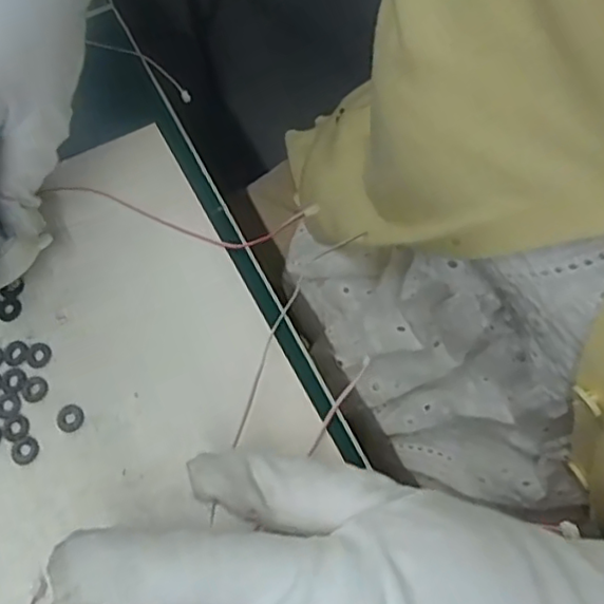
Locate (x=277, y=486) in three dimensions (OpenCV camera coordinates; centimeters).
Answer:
(-0.9, 5.8, 22.1)

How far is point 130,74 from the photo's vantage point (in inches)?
12.96

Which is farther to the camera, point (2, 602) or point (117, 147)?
point (117, 147)

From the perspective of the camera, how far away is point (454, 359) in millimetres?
365

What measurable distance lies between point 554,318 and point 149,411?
6.27 inches

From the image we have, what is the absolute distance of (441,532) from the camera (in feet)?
0.690

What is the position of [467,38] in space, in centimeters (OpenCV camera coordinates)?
(5.8, -9.3, 22.8)

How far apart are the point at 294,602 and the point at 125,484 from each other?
87mm

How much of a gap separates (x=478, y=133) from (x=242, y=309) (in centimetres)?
11.8

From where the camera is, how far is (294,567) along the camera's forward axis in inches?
7.92

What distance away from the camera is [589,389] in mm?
259

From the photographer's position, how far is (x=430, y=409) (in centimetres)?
36.9

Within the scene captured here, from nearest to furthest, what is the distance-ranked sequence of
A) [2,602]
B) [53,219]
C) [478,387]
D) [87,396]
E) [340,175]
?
[2,602], [87,396], [53,219], [478,387], [340,175]

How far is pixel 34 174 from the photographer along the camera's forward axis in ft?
0.859

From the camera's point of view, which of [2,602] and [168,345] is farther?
[168,345]

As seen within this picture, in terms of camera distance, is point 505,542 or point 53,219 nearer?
point 505,542

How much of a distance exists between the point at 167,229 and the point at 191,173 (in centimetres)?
3.5

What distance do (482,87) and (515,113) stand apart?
15mm

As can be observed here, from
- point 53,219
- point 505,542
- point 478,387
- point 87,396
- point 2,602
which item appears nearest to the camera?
point 505,542

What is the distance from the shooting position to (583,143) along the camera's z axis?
0.215 meters

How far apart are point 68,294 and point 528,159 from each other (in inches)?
7.66

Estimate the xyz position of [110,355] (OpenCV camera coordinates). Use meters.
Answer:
(-0.081, 0.022, 0.273)

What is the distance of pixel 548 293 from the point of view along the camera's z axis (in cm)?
25.3
